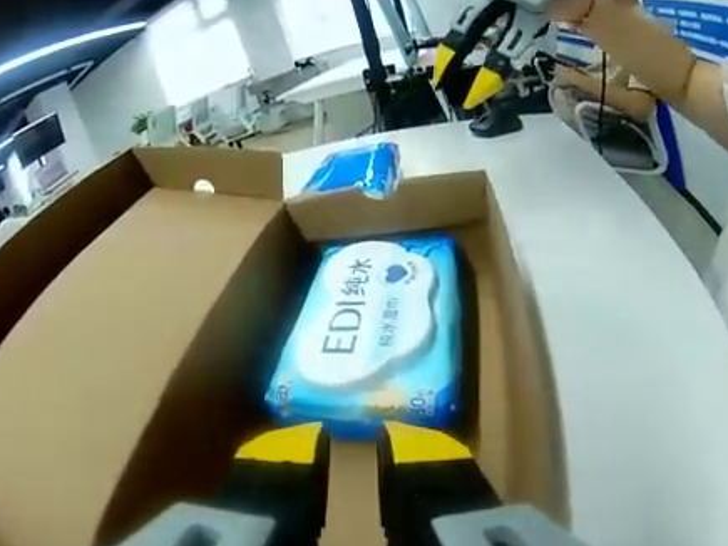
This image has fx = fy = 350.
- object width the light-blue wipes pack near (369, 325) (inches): 4.0
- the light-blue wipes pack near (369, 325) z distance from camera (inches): 7.3
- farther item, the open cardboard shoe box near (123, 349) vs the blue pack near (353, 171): blue pack
